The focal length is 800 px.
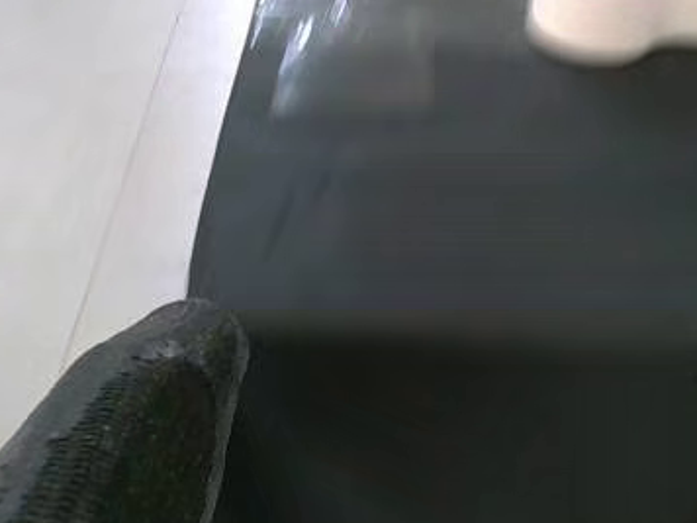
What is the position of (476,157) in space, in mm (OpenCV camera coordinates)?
(43, -34, 265)

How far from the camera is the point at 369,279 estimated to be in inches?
9.06

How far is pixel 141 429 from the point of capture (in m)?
0.076

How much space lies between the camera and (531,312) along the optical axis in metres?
0.219

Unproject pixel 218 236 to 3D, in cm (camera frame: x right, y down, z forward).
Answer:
(-3.8, -0.7, 24.4)

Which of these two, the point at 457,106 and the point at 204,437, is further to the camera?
the point at 457,106

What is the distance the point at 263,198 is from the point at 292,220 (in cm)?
1.4

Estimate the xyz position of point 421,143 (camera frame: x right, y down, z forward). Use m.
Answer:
(0.025, -0.039, 0.272)

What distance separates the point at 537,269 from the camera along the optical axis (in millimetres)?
230

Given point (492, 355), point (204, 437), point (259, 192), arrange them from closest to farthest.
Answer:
point (204, 437) < point (492, 355) < point (259, 192)

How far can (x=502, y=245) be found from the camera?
23.7 centimetres

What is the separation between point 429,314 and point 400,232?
0.033m

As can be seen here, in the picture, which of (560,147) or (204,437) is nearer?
(204,437)

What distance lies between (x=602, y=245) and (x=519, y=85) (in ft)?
0.280

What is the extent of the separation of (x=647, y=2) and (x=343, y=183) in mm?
129

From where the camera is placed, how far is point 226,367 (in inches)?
3.73

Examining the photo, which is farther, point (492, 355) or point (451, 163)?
point (451, 163)

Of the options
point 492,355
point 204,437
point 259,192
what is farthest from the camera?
point 259,192

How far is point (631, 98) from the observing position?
283 millimetres

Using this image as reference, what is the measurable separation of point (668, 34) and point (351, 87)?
0.392 feet

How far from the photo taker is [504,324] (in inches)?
8.56

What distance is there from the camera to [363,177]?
0.261m

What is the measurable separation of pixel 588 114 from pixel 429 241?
0.085 metres
